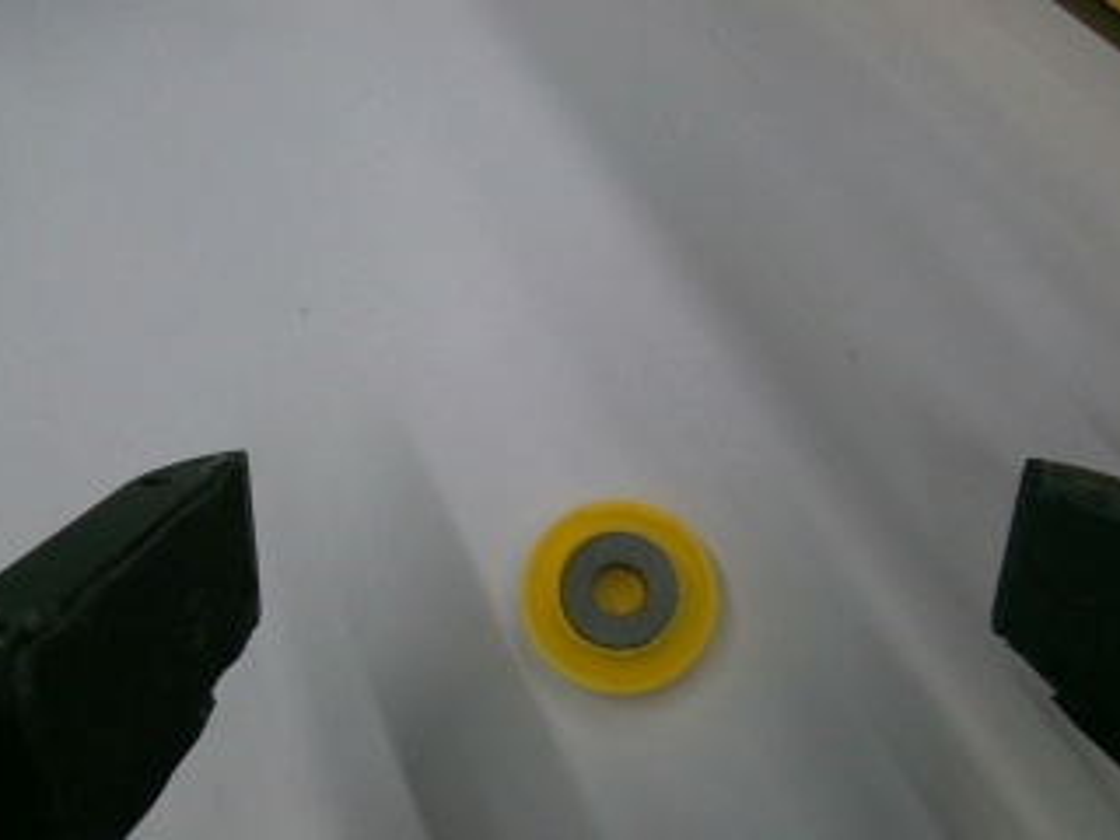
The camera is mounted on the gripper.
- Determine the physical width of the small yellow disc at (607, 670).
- 30 millimetres
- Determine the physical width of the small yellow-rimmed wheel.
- 30 millimetres
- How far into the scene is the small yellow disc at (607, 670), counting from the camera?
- 115 millimetres
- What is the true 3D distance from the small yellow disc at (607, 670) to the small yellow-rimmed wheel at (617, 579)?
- 14 millimetres
